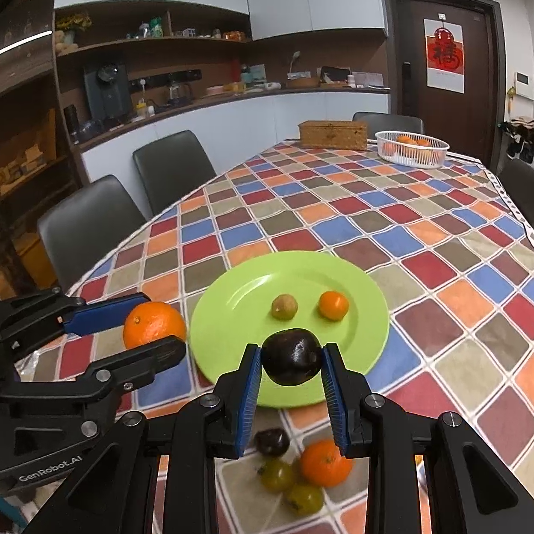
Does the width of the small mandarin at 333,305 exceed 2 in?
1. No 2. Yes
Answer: 1
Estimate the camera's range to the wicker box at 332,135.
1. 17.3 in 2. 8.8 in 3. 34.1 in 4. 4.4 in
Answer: 3
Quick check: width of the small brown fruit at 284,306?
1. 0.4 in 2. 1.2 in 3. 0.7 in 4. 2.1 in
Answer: 2
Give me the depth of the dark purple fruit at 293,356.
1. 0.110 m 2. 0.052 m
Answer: 1
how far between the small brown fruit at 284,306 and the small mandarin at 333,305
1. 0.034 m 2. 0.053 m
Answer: 2
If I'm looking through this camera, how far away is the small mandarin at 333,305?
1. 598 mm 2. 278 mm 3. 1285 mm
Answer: 2
